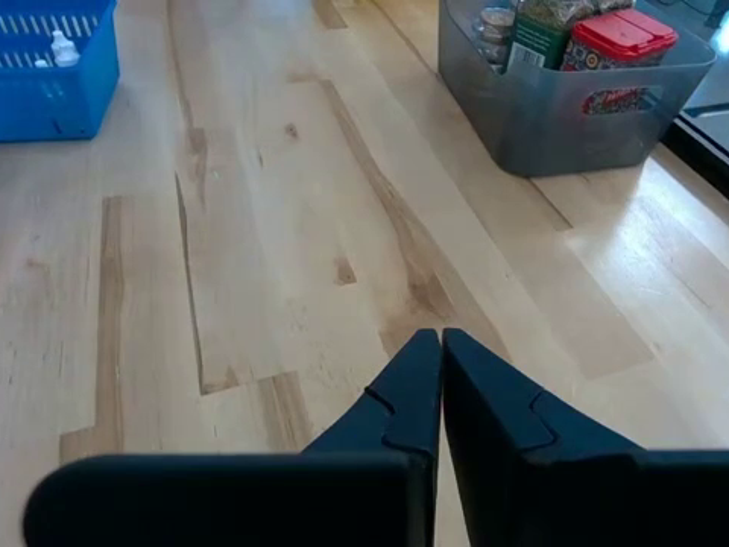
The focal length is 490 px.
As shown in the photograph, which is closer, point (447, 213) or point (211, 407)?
point (211, 407)

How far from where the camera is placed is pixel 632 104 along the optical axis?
0.30 meters

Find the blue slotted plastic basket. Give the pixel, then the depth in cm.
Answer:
(14, 84), 31.6 cm

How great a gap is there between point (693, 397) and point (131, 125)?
0.40 m

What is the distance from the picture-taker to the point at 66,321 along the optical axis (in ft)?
0.85

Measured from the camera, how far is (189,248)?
0.958 ft

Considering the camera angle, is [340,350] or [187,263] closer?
[340,350]

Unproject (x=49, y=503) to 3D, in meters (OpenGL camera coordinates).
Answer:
(-0.022, -0.016, -0.037)

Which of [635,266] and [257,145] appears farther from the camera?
[257,145]

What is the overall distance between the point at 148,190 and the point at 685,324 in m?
0.33

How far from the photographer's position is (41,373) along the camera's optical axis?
0.783 feet

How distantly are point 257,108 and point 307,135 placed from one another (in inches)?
2.12

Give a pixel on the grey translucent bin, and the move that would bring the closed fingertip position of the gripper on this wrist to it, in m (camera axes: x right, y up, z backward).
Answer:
(571, 113), offset (0.110, 0.118, -0.190)

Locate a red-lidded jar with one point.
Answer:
(615, 37)

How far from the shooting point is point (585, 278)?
0.28 meters

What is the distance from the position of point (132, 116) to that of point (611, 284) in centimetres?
35.5

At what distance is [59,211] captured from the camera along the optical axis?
1.020 feet

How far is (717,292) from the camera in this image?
0.895 feet

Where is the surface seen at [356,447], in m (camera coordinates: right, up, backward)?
(-0.001, -0.021, -0.059)

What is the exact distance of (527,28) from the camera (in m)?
0.34
